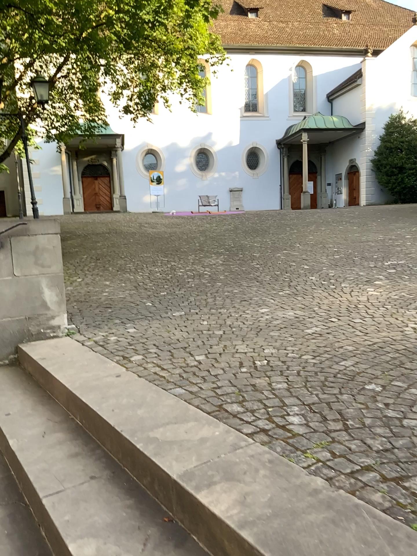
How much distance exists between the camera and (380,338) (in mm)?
3135

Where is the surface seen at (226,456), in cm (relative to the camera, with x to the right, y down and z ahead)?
(6, 63, 159)

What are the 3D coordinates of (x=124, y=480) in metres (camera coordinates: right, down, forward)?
(-0.31, 0.78, 1.74)

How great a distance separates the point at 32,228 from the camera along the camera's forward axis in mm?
3619

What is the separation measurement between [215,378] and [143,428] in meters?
0.66

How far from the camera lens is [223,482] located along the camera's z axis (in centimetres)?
141

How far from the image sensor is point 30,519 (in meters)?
1.79

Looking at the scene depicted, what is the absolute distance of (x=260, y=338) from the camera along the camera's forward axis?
3.18m

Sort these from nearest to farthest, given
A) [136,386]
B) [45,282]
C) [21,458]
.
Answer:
[21,458] < [136,386] < [45,282]

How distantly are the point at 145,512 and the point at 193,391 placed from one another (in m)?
0.76

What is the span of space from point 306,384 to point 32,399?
60.3 inches

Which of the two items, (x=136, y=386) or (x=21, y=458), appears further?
(x=136, y=386)

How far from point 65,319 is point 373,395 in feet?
7.97

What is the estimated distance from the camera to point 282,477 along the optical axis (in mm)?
1435

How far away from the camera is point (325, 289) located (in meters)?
4.96

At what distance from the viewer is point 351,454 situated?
160 cm

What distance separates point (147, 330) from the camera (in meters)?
3.46

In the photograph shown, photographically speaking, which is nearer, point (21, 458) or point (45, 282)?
point (21, 458)

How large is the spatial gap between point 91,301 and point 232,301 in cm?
133

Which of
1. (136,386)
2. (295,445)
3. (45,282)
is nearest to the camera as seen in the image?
(295,445)

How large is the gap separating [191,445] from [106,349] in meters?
1.51

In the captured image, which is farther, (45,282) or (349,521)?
(45,282)

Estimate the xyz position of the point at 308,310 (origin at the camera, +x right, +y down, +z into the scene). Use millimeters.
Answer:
(882, 338, 4047)
